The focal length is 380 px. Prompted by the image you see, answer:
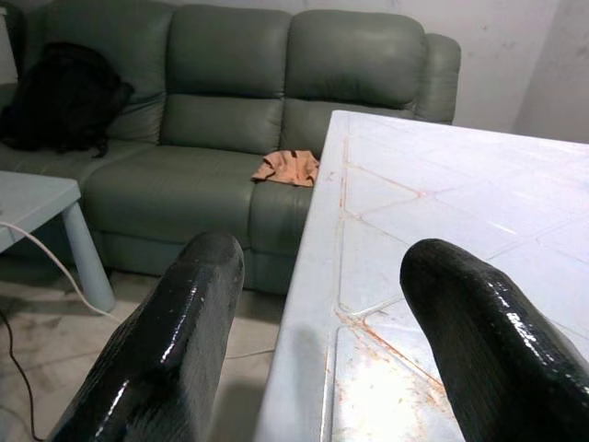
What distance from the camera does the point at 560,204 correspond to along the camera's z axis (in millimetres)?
478

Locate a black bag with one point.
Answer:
[63,98]

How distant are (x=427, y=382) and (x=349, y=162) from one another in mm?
364

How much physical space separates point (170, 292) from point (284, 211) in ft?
3.228

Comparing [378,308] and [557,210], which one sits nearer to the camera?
[378,308]

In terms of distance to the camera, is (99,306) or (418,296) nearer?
(418,296)

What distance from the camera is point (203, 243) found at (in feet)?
0.297

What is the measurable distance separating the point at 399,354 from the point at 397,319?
0.031 metres

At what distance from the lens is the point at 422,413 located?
0.201m

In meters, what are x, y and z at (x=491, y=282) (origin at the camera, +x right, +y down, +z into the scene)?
(0.037, 0.012, 0.073)

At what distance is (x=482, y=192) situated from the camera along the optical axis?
0.485 m

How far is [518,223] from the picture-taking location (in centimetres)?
41.7

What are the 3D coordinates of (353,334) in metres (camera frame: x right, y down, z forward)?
(0.036, 0.075, 0.250)

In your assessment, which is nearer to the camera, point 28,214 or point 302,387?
point 302,387

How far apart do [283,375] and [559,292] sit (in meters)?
0.244

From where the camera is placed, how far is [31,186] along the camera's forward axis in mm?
960

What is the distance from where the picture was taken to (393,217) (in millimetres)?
400

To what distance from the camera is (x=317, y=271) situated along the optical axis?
307mm
